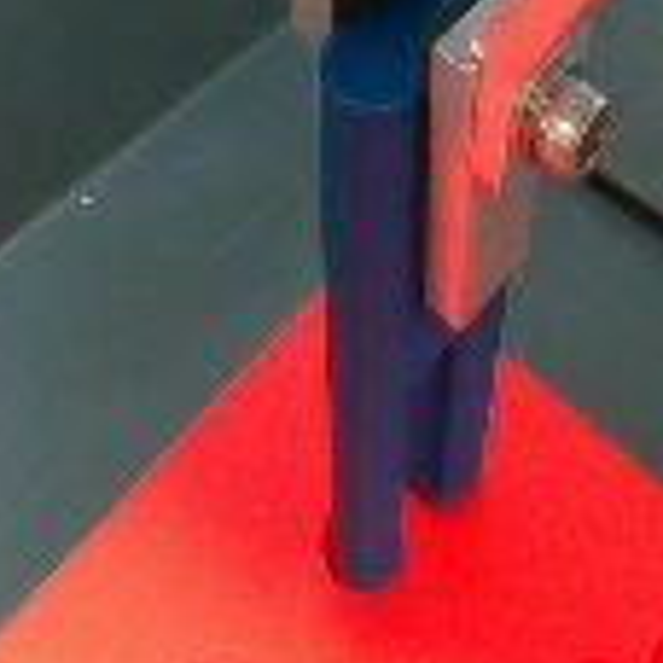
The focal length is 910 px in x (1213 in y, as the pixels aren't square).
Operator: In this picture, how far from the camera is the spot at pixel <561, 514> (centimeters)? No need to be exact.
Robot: 20
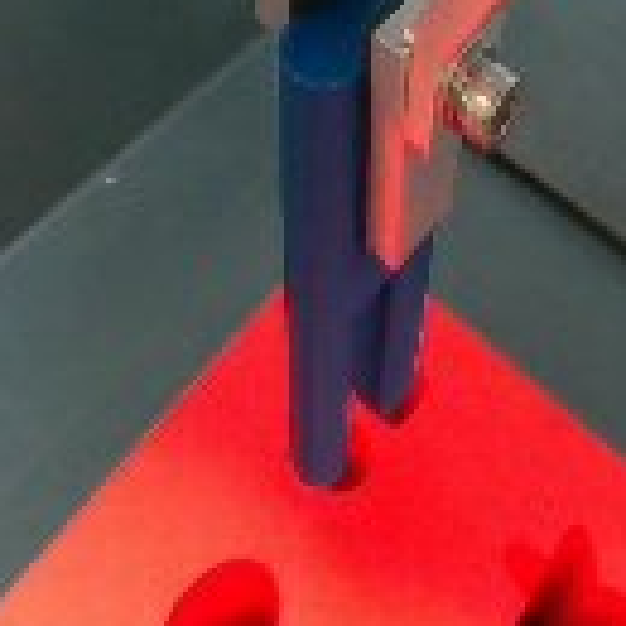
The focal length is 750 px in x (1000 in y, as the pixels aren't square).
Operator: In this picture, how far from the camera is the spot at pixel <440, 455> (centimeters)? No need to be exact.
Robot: 22
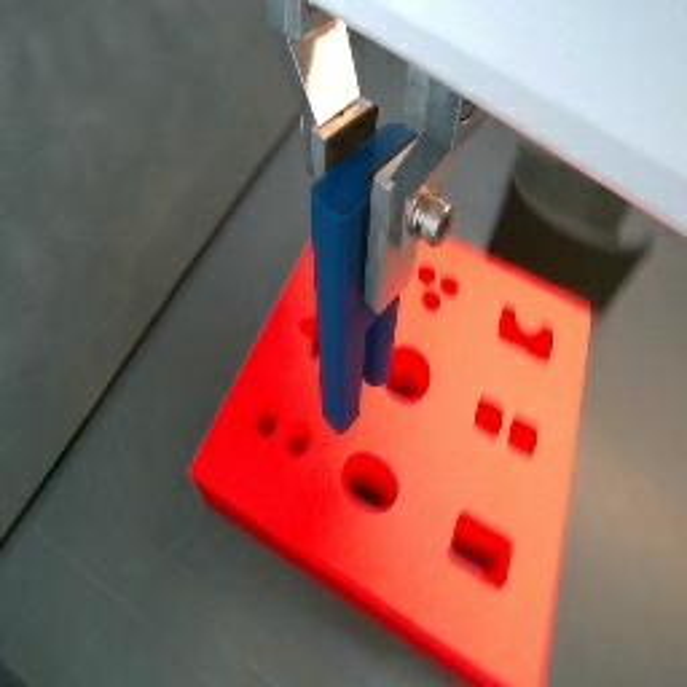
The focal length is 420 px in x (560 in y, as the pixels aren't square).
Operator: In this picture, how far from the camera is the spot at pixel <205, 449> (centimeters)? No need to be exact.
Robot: 28
